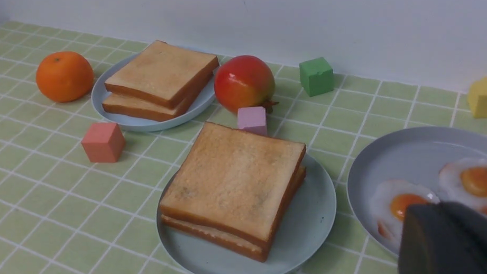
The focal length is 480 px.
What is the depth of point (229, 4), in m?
0.687
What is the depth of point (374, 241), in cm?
45.7
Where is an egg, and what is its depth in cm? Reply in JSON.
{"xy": [480, 182], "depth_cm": 48.0}
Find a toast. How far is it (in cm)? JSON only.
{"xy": [161, 74], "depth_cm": 66.5}
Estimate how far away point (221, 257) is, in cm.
47.0
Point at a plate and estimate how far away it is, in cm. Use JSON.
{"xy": [221, 267], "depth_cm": 46.1}
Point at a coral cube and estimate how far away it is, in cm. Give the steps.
Position in the image: (104, 142)
Opposite edges: (81, 142), (125, 142)
Span in pixels = 125 − 81 = 44 px
Real span ≈ 5.2 cm
Distance from the camera = focal length × real span / span in pixels = 480 × 5.2 / 44 = 56.7 cm
